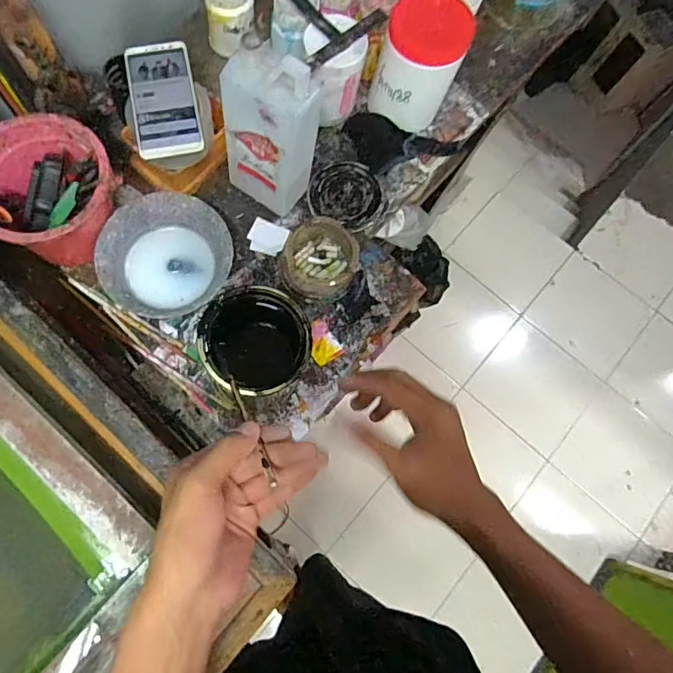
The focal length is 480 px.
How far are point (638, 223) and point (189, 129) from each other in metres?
1.560

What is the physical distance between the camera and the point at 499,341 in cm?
154.9

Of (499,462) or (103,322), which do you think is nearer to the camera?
(103,322)

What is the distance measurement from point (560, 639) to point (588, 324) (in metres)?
1.314

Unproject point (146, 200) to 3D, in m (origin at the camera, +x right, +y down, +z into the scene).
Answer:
(-0.234, -0.166, 0.562)

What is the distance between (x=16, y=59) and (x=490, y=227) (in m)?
1.442

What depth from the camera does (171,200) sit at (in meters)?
0.567

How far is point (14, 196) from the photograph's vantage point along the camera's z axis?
51.7 centimetres

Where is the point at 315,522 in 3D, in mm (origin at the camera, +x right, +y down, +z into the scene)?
(-64, 493, 1276)

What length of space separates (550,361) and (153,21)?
53.40 inches

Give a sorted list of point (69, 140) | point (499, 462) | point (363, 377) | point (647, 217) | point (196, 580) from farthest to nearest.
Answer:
point (647, 217)
point (499, 462)
point (69, 140)
point (363, 377)
point (196, 580)

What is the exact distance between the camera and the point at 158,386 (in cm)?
55.6

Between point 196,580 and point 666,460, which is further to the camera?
point 666,460

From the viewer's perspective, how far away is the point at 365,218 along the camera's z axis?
26.04 inches

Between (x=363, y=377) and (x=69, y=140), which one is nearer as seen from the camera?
(x=363, y=377)

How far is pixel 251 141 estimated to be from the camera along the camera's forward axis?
54.1 centimetres

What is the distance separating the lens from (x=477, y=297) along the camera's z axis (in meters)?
1.492

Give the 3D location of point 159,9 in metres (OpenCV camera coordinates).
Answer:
(-0.287, -0.527, 0.741)

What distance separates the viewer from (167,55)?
0.559 meters

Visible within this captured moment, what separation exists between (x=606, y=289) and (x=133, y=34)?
1427 mm

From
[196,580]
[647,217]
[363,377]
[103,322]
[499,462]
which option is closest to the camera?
[196,580]

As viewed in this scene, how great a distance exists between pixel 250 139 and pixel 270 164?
0.037 meters

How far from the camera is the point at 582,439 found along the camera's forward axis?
1478mm
